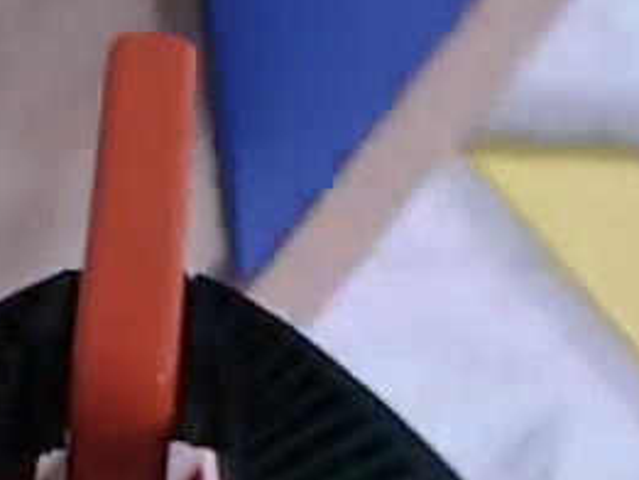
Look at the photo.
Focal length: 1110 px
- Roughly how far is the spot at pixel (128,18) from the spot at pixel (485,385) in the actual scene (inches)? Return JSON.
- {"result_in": 3.0}
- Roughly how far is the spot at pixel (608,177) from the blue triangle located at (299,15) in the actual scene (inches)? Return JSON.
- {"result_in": 1.9}
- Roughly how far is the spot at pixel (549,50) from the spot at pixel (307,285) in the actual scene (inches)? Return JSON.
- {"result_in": 1.9}
